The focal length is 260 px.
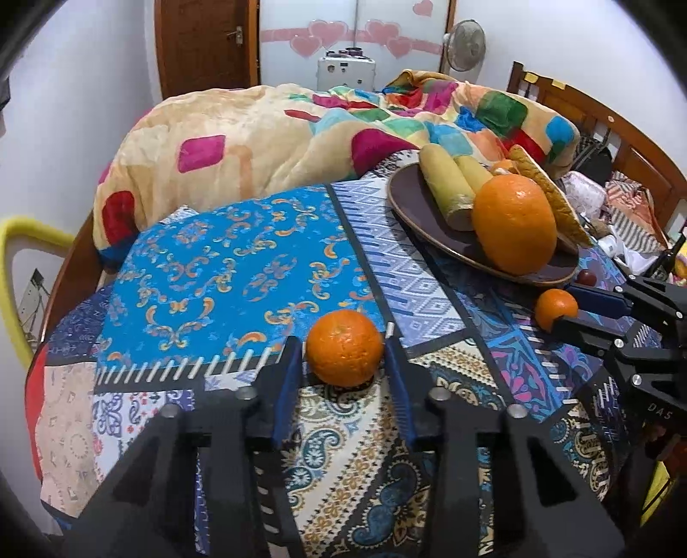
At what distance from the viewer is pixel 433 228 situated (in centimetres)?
19.6

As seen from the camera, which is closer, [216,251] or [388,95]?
[216,251]

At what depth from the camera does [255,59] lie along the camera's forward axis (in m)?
1.271

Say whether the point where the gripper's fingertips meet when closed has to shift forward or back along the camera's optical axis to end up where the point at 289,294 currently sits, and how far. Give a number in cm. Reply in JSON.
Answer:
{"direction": "forward", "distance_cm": 3.1}

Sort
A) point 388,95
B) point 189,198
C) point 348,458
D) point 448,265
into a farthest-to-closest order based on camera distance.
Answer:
point 388,95 → point 189,198 → point 448,265 → point 348,458

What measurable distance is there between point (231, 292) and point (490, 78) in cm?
207.2

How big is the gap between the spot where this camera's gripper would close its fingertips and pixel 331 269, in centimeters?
6.2

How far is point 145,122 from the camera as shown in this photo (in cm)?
40.2

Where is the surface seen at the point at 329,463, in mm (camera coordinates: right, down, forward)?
(-7, 83, 96)

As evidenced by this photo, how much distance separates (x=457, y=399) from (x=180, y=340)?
149 mm

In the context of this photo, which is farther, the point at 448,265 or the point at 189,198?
the point at 189,198

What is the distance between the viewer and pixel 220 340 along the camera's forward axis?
0.137 m

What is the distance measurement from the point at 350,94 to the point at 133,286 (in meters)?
0.965

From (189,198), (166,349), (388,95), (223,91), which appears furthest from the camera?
(388,95)

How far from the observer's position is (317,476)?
9.2 cm

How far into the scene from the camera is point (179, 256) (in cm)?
18.1

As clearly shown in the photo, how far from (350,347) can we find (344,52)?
1.890 metres

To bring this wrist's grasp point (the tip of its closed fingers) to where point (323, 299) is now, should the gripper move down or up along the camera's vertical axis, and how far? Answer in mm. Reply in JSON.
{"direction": "up", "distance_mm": 21}

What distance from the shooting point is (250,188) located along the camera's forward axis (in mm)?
375

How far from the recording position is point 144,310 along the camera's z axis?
146 millimetres

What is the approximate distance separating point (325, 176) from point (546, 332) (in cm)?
36.0

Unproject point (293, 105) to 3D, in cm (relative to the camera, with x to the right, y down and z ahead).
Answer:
(-13.3, -45.2, 58.0)

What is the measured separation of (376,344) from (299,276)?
79 millimetres

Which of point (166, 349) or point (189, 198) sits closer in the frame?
point (166, 349)

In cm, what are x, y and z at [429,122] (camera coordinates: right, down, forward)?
(19.9, -36.3, 51.9)

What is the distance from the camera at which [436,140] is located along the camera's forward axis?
495 mm

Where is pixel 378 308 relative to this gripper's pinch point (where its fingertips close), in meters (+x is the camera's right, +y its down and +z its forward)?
(0.021, -0.016, 0.027)
